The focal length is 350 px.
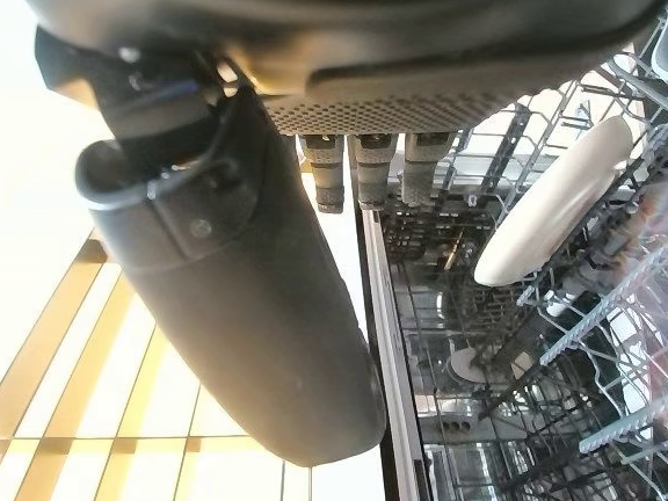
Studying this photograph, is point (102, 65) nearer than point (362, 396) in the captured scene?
Yes

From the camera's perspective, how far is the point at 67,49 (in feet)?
0.147

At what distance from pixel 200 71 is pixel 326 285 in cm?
3.7

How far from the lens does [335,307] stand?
64mm

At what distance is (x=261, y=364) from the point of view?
6.0 centimetres

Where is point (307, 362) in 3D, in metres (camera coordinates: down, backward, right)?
(0.020, -0.062, -0.005)

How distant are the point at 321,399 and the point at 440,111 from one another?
0.060 meters

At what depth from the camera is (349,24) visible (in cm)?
4.4

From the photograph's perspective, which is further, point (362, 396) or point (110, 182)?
point (362, 396)

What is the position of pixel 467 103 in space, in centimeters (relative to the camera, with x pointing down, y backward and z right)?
(-2.6, -6.3, 2.4)

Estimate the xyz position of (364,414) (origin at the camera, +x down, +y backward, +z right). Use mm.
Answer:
(37, -77, 7)

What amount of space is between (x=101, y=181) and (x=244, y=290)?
24 millimetres

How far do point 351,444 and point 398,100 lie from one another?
73 mm

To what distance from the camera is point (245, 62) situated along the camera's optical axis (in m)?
0.051

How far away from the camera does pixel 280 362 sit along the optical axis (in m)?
0.060

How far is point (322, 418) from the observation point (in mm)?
70

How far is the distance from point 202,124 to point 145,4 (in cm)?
1.4

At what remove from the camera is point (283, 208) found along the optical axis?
0.179 feet

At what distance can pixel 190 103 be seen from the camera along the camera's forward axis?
0.047 meters

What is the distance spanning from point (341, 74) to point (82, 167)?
0.039 metres
